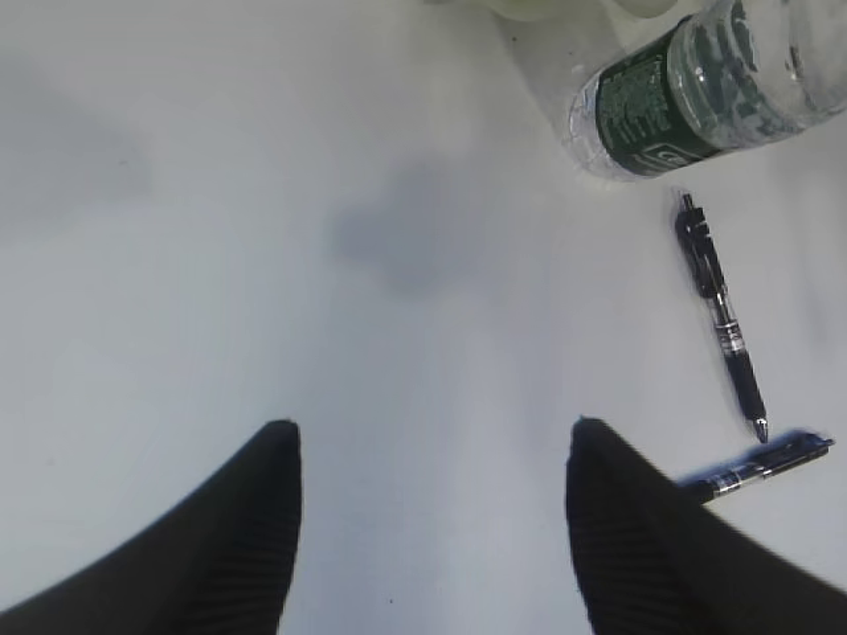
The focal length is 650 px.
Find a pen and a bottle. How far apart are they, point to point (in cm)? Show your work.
Pen: at (692, 228), depth ≈ 35.6 cm
Bottle: at (748, 73), depth ≈ 23.9 cm
Gap across the image ≈ 5.2 cm
Depth gap = 35.6 − 23.9 = 11.7 cm
Straight-line distance = √(gap across the image² + depth gap²) = √(5.2² + 11.7²) = 12.8 cm
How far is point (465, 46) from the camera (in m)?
0.322
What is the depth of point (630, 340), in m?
0.349
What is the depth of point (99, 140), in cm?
26.7
